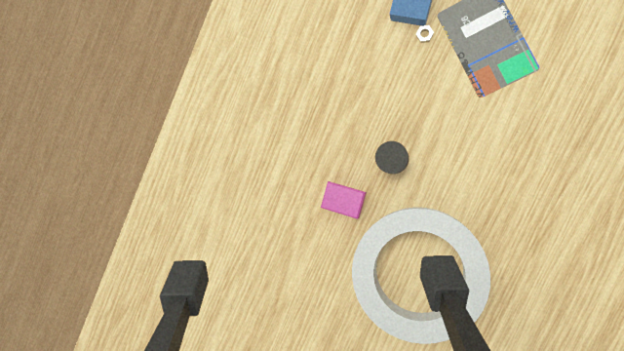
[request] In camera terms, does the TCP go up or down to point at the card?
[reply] Up
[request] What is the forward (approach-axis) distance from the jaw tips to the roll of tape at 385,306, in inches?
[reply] 6.4 inches
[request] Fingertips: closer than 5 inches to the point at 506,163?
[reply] Nope
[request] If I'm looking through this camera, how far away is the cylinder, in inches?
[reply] 14.5 inches
